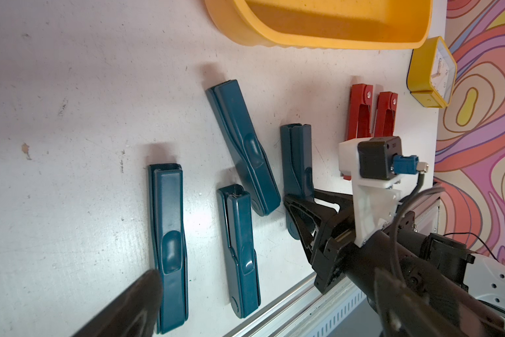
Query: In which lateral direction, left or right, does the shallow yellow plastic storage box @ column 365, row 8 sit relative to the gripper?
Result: Right.
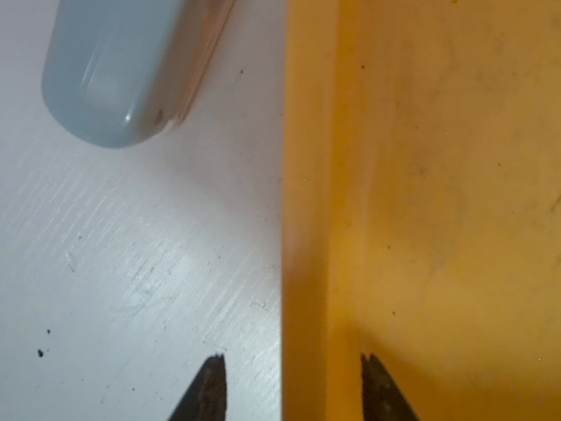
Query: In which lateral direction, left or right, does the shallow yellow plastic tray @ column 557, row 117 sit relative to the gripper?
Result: Right.
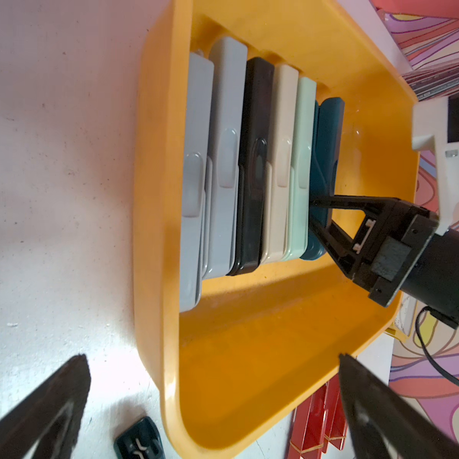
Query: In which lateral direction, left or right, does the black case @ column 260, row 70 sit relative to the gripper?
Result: Right.
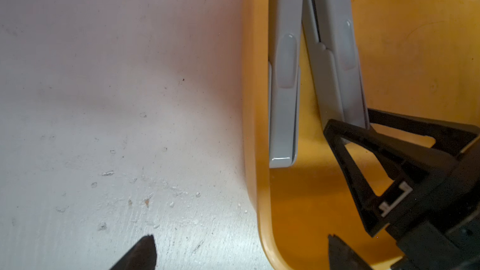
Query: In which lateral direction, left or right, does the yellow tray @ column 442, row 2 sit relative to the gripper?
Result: Right.
